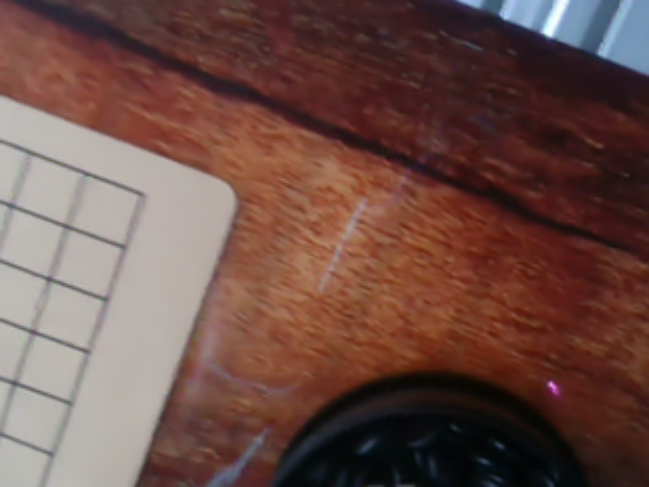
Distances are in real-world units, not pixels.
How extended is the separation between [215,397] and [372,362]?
66 mm

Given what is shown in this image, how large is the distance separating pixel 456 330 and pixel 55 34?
0.635 feet

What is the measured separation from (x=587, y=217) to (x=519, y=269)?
0.108 feet

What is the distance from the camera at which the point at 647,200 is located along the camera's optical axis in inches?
14.02

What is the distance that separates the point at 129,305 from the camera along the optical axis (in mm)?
387

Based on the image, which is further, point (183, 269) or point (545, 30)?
point (183, 269)

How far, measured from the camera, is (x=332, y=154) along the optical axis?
370 millimetres

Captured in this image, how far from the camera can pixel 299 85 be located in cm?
36.8

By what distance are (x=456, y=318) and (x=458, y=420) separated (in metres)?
0.051

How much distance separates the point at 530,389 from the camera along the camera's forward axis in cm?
37.1

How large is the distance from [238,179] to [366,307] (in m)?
0.071

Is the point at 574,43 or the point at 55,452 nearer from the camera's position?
the point at 574,43

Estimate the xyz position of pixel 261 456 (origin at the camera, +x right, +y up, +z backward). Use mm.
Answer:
(-25, -87, -389)

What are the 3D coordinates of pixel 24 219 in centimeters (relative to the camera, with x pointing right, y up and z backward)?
(-11.8, 1.0, -38.8)

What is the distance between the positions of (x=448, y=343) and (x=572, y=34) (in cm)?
12.9

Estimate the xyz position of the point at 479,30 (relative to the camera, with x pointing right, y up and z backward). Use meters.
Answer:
(0.059, 0.081, -0.356)

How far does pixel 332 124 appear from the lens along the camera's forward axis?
1.209ft

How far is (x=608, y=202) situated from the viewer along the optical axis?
14.10 inches

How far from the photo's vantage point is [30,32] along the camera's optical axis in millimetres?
379

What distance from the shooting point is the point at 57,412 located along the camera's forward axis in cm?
39.7

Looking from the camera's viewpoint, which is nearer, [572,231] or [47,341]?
[572,231]
